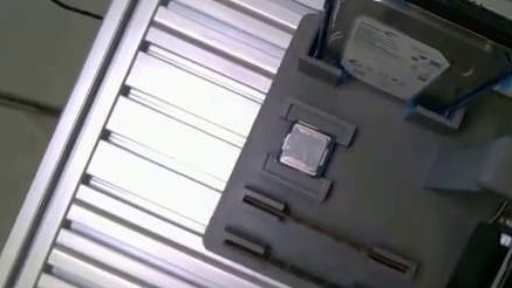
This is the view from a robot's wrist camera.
The z-distance from the camera to the small square silver chip is 35 cm.
The small square silver chip measures 3 cm across.
